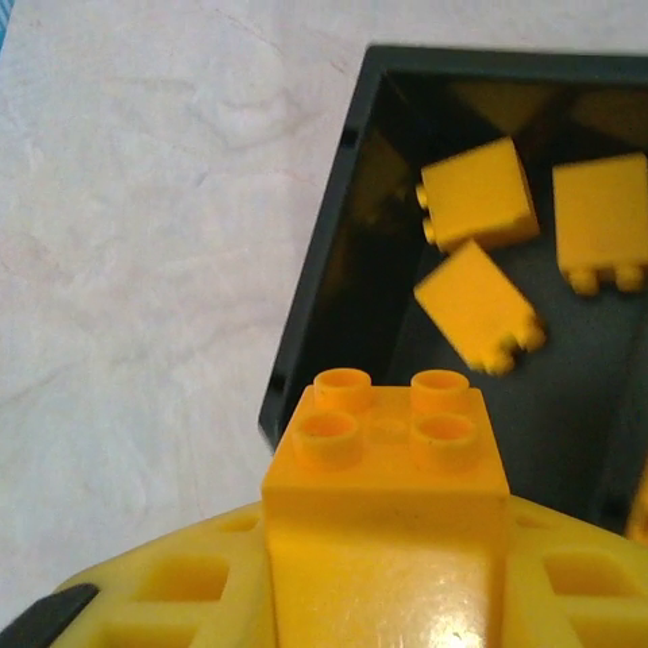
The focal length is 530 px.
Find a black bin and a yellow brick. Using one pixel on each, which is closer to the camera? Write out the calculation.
Black bin: at (313, 284), depth ≈ 18.4 cm
Yellow brick: at (388, 466), depth ≈ 6.6 cm
Depths: 6.6 < 18.4
Closer to the camera: yellow brick
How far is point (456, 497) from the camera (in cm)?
6.1
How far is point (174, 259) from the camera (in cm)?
32.1
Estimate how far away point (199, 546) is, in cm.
7.2
